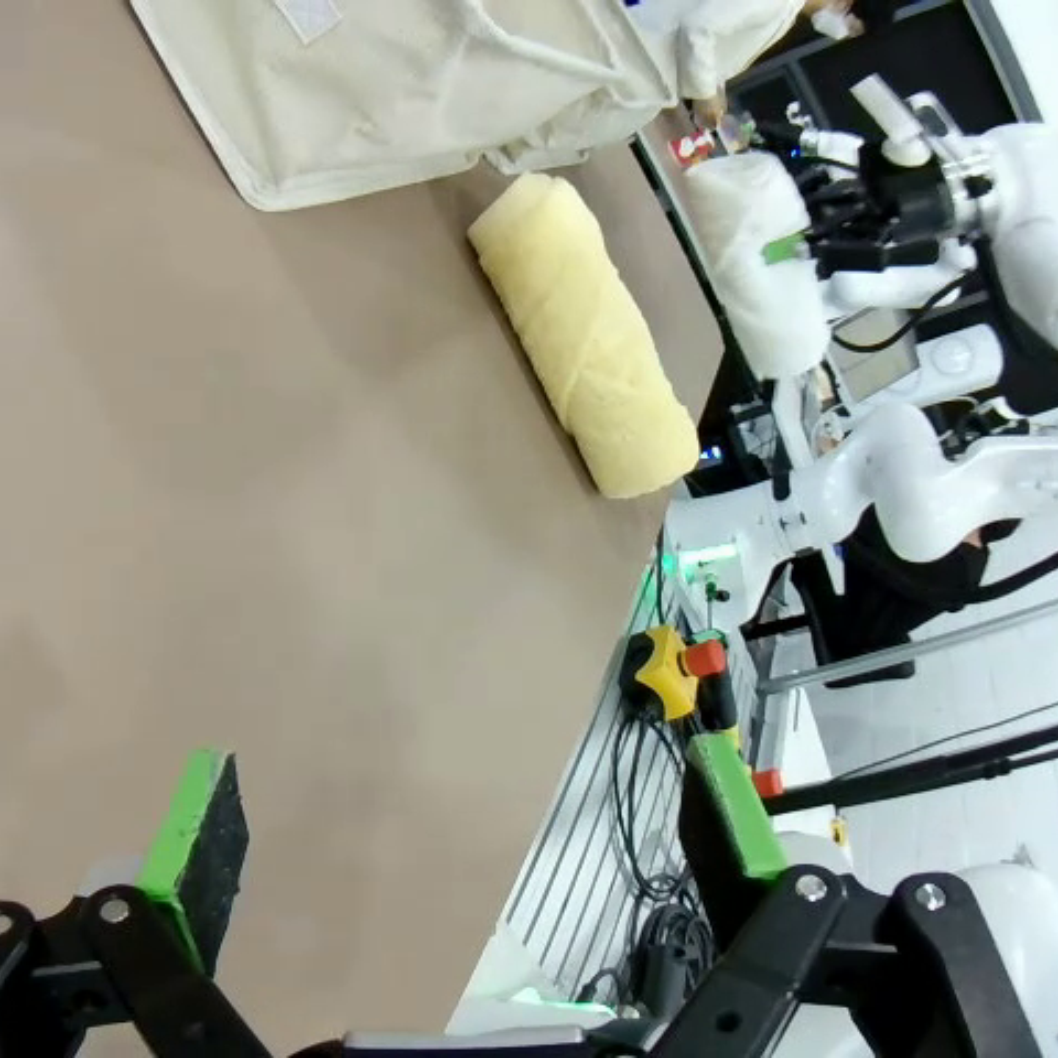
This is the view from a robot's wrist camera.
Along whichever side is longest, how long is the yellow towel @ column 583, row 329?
~22.0cm.
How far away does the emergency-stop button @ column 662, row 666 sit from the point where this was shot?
~81.6cm.
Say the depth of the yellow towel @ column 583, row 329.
~48.9cm.
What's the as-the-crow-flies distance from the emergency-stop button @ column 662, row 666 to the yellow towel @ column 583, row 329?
~44.4cm.
